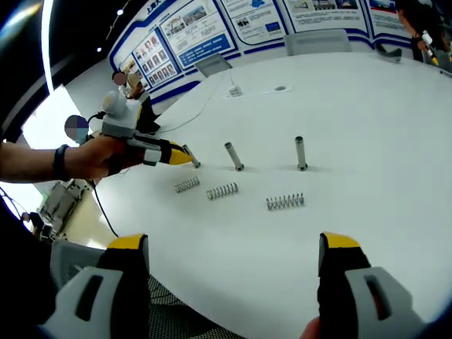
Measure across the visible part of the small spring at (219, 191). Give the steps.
Physical span ~ 5.3 cm
Edges: (208, 195), (237, 186)
Apparent span = sqrt((237 - 208)**2 + (195 - 186)**2) = 30 px
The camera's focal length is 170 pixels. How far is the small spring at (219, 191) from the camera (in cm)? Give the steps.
Distance = focal length * physical span / apparent span = 170 * 5.3 / 30 = 30.0 cm
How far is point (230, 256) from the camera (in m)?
0.19
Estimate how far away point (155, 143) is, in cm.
30.8
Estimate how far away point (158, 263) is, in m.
0.21
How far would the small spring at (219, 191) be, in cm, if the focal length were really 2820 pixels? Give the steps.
Distance = focal length * physical span / apparent span = 2820 * 5.3 / 30 = 498.2 cm
